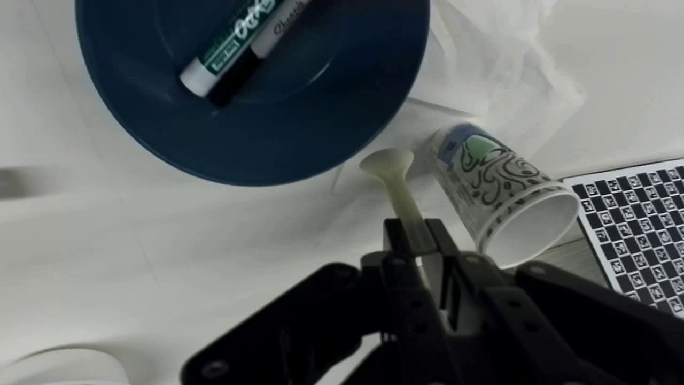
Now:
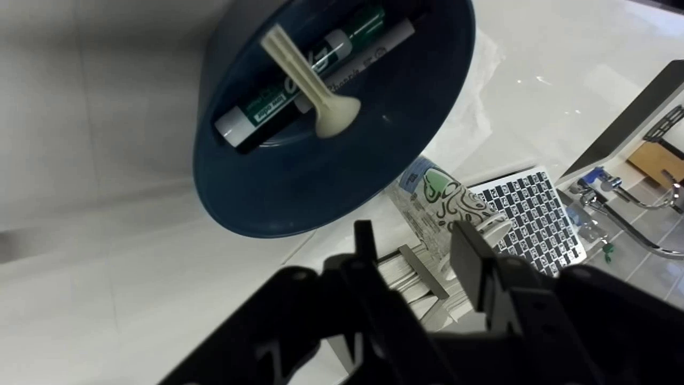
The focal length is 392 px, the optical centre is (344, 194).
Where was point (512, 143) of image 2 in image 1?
[633, 117]
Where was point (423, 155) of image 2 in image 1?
[471, 122]
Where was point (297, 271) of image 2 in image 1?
on the gripper
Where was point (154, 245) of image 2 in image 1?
[164, 200]
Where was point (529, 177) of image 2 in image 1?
[682, 168]
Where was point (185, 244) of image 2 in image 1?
[196, 203]
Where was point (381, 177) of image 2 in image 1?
[366, 127]
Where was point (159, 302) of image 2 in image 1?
[191, 264]
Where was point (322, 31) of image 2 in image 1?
out of view
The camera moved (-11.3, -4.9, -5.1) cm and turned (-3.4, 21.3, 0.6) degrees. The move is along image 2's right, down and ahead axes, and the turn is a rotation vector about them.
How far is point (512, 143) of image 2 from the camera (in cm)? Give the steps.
Same point in image 1: (633, 117)
Lens distortion: small
Without the rotation = (633, 117) rotated by (3.4, -21.3, -0.6) degrees = (451, 105)
Shift in x = 451 - 512 = -61 px
Pixels from centre = 451 - 344 = 107 px
Depth = (focal length × move right - pixels from centre × move ahead) / shift = (392 × (-11.3) - 107 × (-5.1)) / (-61) = (-4429.6 - (-545.7)) / (-61) = -3883.9 / (-61) = 63.7 cm
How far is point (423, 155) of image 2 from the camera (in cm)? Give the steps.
Same point in image 1: (471, 122)
Lens distortion: small
Without the rotation = (471, 122) rotated by (3.4, -21.3, -0.6) degrees = (321, 101)
Shift in x = 321 - 423 = -102 px
Pixels from centre = 321 - 344 = -23 px
Depth = (focal length × move right - pixels from centre × move ahead) / shift = (392 × (-11.3) - (-23) × (-5.1)) / (-102) = (-4429.6 - 117.3) / (-102) = -4546.9 / (-102) = 44.6 cm
